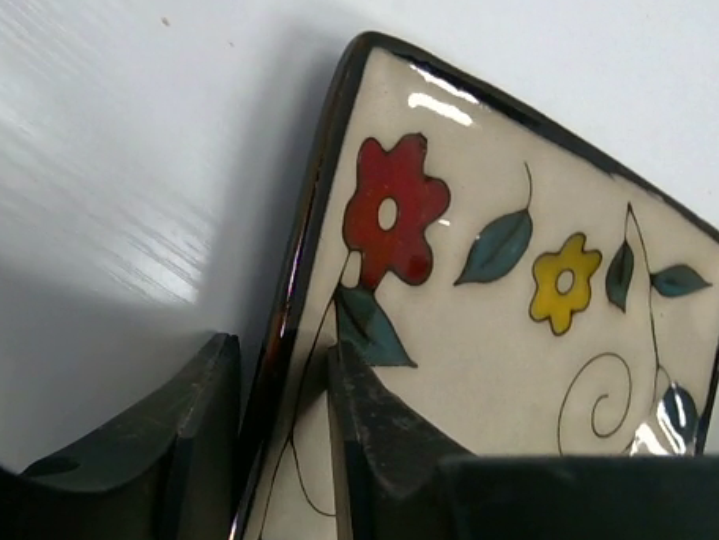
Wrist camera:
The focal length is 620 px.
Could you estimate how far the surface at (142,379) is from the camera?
13.2 cm
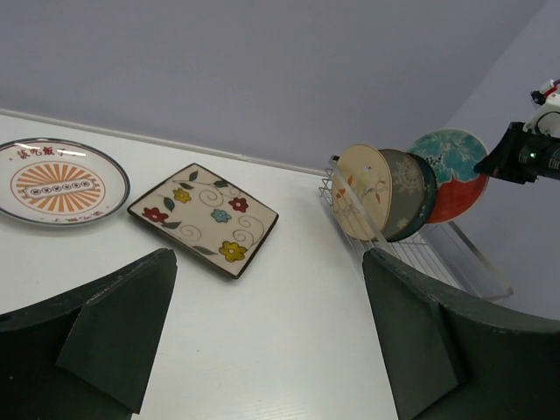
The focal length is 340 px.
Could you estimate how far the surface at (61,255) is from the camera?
45.2 cm
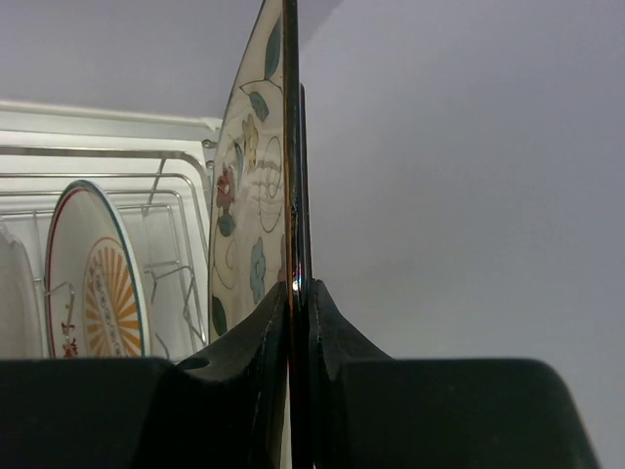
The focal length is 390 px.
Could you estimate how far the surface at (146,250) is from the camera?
40.5 cm
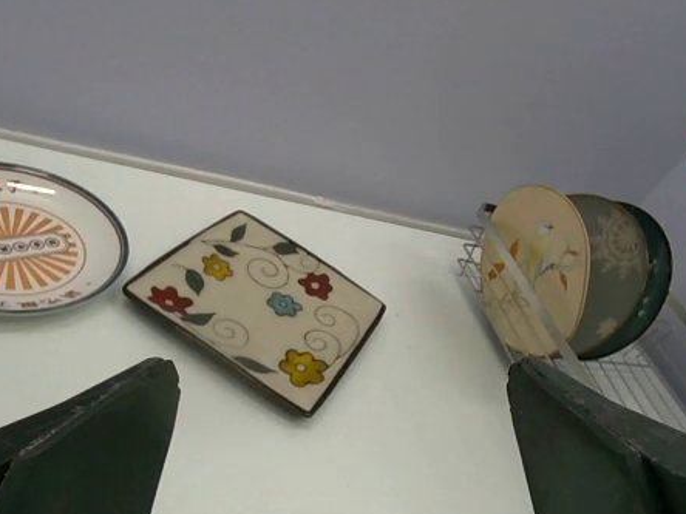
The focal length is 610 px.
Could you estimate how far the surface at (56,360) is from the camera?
49.0 cm
